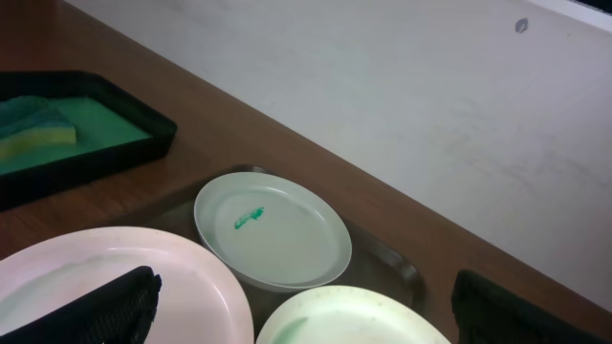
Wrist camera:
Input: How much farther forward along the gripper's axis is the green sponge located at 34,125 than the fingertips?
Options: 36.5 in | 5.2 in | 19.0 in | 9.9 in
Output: 9.9 in
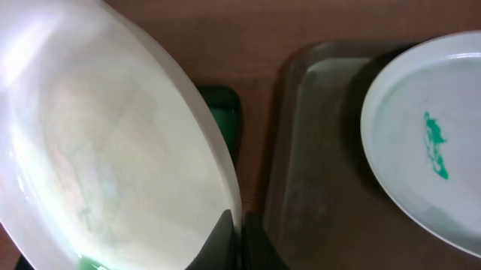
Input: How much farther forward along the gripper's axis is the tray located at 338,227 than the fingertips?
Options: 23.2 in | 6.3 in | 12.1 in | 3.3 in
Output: 3.3 in
